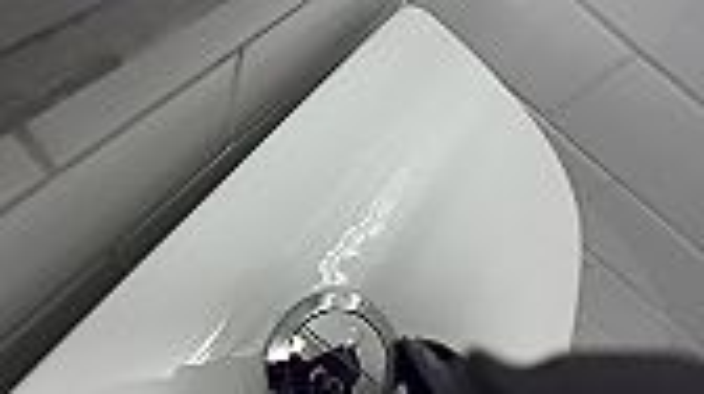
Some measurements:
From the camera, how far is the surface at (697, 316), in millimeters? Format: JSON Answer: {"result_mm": 351}
